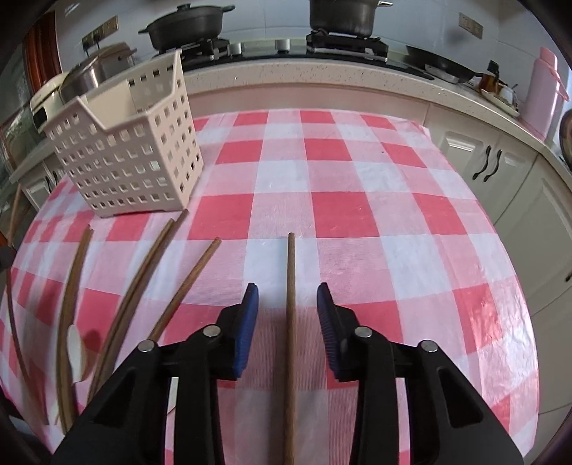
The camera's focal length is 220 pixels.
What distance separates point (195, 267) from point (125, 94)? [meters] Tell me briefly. The Euclidean distance from point (195, 267) to point (125, 94) measures 0.20m.
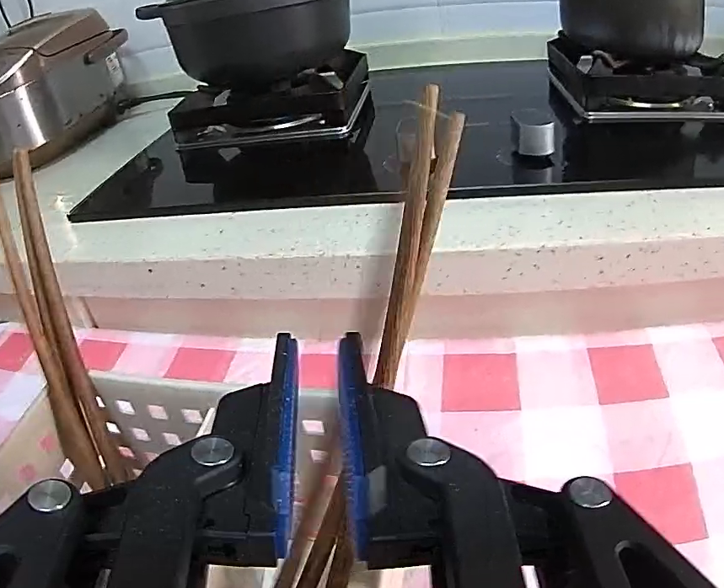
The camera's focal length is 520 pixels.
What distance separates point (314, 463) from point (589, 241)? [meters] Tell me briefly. The Euclidean distance from point (314, 463) to point (589, 241) measures 0.24m.
